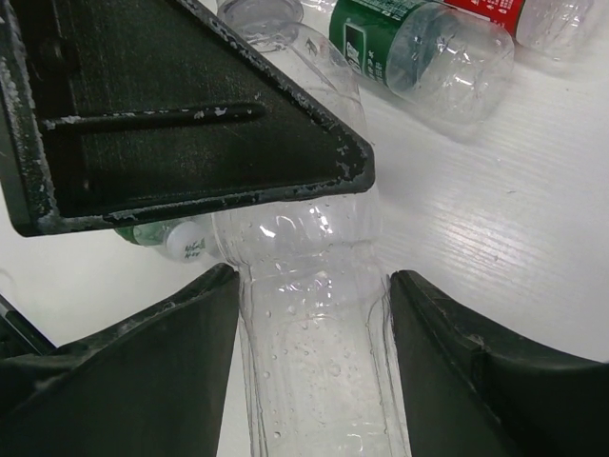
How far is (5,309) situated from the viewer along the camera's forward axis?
0.465 metres

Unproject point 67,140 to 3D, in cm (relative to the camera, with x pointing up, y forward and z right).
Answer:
(2.0, 9.3, -5.3)

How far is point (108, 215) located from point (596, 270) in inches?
10.63

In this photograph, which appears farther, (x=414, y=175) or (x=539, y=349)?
(x=414, y=175)

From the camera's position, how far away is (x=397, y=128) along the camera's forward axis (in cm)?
31.4

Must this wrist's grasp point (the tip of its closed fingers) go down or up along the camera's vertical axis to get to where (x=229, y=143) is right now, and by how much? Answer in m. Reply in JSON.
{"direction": "up", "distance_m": 0.039}

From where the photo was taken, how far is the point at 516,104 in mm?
280

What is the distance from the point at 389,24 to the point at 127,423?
0.268 meters

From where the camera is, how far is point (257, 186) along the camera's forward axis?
108mm

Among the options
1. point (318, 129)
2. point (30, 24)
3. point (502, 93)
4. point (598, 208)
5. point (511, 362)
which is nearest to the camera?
point (511, 362)

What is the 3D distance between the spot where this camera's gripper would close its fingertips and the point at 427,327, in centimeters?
6.1

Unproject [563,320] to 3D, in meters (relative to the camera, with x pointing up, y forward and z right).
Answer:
(-0.057, 0.245, 0.160)

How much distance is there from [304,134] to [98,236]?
1.254 ft

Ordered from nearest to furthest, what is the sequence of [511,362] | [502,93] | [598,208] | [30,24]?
[511,362]
[30,24]
[598,208]
[502,93]

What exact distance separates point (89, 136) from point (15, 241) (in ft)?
1.564

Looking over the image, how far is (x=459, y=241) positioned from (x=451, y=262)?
1.5cm

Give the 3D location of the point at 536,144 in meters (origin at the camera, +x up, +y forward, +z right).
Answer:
(0.057, 0.270, 0.158)

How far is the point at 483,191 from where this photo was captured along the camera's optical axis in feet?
0.915

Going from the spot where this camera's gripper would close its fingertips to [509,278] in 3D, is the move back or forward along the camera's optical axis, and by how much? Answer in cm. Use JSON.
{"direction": "forward", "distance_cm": 11.3}

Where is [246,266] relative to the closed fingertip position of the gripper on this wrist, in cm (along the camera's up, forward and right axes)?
(0.3, 1.1, -2.6)

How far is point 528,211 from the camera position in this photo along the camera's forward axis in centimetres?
26.5

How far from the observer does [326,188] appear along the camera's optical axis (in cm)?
11.2

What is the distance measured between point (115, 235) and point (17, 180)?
351mm

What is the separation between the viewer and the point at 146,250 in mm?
396

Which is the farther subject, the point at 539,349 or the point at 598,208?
the point at 598,208

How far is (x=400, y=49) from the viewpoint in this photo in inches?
10.31
